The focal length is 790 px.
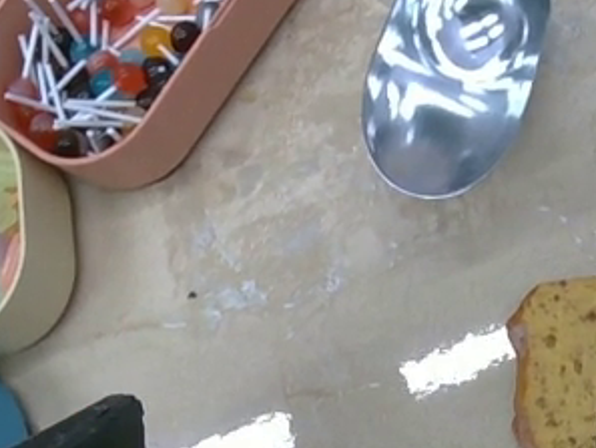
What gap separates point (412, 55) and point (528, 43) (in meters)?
0.04

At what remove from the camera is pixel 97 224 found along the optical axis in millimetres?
377

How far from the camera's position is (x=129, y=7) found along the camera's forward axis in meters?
0.39

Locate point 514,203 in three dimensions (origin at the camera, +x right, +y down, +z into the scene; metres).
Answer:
(0.087, -0.008, 0.313)

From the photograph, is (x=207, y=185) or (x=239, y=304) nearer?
(x=239, y=304)

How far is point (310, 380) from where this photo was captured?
0.32 m

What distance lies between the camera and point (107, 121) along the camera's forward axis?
35.6 cm

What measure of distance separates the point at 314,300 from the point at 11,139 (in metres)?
0.14

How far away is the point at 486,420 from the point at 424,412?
25 mm

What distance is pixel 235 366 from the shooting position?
333 mm

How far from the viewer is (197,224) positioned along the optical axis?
35.9 centimetres

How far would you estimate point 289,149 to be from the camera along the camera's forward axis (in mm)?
355

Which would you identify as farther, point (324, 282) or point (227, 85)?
point (227, 85)

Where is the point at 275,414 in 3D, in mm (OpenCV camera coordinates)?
(-9, 78, 321)

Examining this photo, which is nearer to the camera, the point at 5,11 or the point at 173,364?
the point at 173,364

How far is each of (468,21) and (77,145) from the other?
173 mm

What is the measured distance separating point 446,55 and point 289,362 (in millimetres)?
136

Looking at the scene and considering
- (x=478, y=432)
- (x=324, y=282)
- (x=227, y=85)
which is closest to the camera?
(x=478, y=432)

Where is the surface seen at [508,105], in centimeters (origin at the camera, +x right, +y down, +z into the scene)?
(7.7, -4.3, 29.1)

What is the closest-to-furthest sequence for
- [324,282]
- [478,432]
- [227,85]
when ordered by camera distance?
[478,432] < [324,282] < [227,85]

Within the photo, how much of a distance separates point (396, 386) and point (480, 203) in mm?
81

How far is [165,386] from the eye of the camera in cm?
34.1

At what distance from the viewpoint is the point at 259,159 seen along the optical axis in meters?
0.36
